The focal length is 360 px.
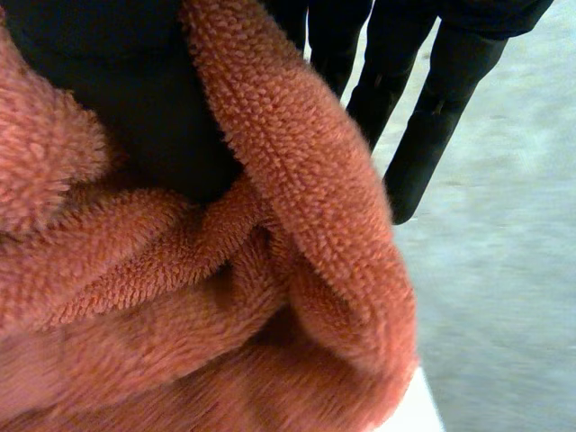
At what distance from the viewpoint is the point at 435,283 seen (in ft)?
1.74

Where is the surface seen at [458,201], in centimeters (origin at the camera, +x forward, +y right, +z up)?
(49.0, 24.1, 1.7)

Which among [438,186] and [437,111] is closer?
[437,111]

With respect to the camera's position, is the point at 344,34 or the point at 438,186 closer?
the point at 344,34

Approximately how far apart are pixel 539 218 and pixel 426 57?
0.889 ft

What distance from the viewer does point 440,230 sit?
0.51m

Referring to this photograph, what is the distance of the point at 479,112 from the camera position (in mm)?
452

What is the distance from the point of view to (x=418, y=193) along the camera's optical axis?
0.12m

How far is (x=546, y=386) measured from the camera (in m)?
0.56

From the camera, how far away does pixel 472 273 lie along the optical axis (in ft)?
1.71

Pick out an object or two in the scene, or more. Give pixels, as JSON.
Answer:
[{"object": "orange towel", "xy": [226, 314]}]

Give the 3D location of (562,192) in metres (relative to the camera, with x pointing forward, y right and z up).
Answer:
(0.471, 0.372, 0.028)

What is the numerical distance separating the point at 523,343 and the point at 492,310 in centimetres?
7.7

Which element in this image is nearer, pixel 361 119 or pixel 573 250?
pixel 361 119

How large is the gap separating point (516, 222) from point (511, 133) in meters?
0.12

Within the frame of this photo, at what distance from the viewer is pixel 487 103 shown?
448 mm

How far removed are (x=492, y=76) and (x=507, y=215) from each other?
0.19 metres

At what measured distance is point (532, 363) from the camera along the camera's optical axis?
55.5 cm
